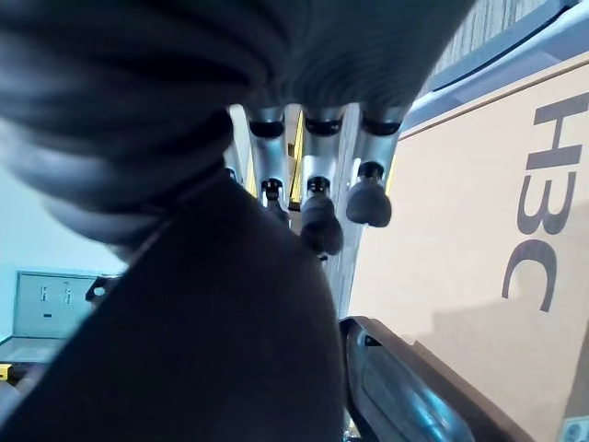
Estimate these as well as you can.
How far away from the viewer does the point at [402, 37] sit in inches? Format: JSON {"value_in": 2.9}
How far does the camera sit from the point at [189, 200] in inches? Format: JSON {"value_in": 2.5}
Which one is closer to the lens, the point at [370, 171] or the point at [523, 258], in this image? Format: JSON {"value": "point at [370, 171]"}
